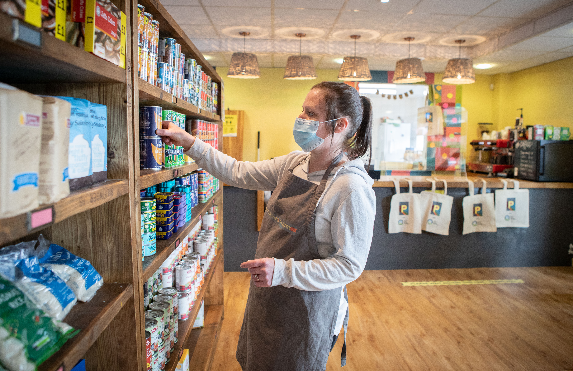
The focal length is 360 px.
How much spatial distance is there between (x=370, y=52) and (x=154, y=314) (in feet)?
17.3

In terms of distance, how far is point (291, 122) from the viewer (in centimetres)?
681

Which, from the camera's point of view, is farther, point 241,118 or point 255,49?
point 241,118

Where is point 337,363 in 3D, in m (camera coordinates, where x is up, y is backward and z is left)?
(-1.18, -2.38, -0.34)

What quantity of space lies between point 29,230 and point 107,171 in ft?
1.33

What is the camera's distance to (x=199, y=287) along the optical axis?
6.76 ft

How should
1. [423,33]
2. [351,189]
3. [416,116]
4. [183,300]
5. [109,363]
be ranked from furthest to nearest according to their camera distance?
[416,116]
[423,33]
[183,300]
[351,189]
[109,363]

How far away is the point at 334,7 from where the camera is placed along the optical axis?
4.01 m

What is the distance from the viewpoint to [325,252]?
1340 millimetres

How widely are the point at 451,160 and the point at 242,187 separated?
5.88 meters

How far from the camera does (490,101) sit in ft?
22.4

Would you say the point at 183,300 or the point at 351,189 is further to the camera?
the point at 183,300

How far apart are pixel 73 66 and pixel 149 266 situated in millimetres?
659

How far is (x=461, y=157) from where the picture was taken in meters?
6.04

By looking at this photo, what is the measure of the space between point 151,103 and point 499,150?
5947mm

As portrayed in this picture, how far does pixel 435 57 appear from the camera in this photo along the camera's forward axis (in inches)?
223

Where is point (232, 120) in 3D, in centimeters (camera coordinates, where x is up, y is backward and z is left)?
(119, -662, 100)

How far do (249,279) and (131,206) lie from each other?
2851 millimetres

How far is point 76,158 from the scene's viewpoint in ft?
2.58

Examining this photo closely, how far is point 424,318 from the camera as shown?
9.67 ft

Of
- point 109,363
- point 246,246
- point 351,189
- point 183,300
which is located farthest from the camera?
point 246,246

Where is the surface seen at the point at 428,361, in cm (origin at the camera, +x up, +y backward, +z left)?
(-116, -237, -94)

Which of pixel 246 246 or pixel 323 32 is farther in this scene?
pixel 323 32
